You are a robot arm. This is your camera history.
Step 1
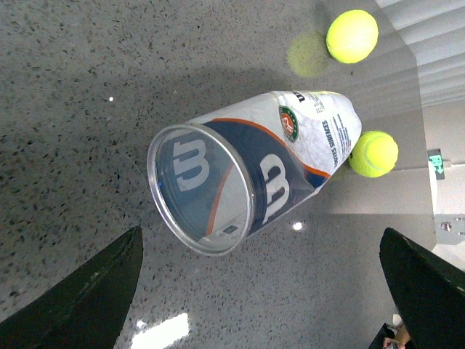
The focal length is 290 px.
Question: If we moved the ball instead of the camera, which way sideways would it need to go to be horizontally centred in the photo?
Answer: Left

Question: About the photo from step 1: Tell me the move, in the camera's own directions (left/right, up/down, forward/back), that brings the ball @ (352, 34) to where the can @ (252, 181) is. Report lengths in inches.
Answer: 5.8 in left, 7.4 in down and 9.4 in back

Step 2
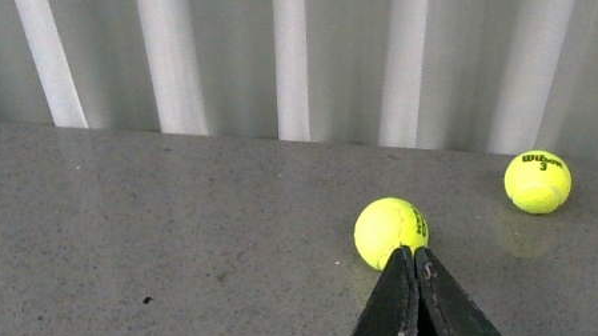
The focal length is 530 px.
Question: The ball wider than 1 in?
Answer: Yes

